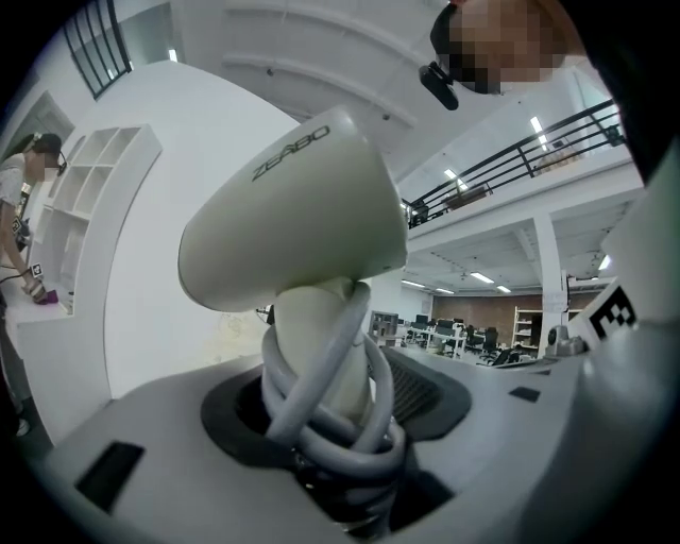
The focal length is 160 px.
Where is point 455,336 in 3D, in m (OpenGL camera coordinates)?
(3.360, -1.906, -3.848)

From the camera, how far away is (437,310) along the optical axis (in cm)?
528.3

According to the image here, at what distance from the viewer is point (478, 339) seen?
3811 mm

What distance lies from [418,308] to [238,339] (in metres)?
5.807

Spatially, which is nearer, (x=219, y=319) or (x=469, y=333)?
(x=219, y=319)

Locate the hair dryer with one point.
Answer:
(298, 211)

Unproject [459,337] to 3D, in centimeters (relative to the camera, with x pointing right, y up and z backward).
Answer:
(346.8, -192.8, -377.9)

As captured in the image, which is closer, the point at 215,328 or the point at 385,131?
the point at 215,328

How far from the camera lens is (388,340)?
12.141 feet

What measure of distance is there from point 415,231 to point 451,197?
0.951 m

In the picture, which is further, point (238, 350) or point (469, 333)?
point (469, 333)

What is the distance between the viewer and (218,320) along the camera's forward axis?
2.166ft

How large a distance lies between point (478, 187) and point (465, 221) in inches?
32.65

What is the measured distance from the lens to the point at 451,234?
218.8 centimetres

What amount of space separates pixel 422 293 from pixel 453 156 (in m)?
4.475

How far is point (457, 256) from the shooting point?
3126 millimetres

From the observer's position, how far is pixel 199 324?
0.624 m

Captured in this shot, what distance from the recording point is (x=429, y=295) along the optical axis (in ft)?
17.437
